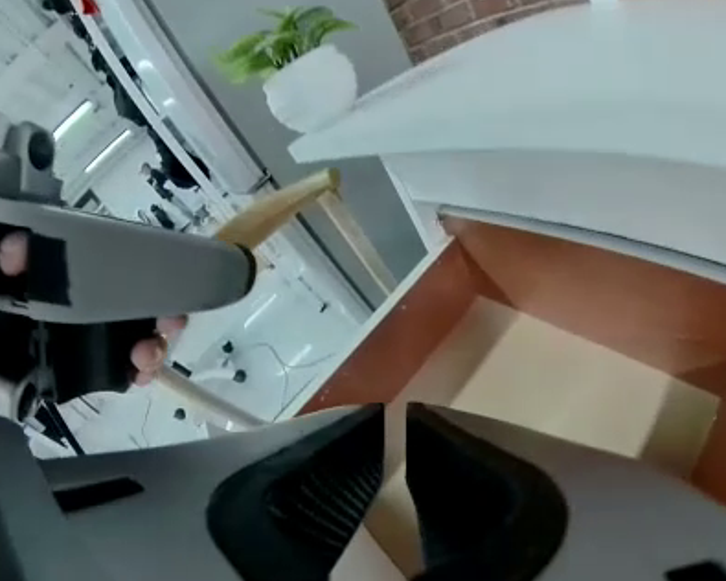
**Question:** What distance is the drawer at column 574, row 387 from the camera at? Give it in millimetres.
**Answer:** 205 millimetres

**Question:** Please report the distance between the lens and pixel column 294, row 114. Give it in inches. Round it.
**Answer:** 6 inches

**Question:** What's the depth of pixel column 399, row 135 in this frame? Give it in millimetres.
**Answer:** 91 millimetres

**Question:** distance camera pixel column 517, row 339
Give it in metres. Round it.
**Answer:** 0.26 metres

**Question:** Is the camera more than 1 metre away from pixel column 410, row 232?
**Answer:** no

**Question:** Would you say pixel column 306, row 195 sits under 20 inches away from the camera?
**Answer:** yes

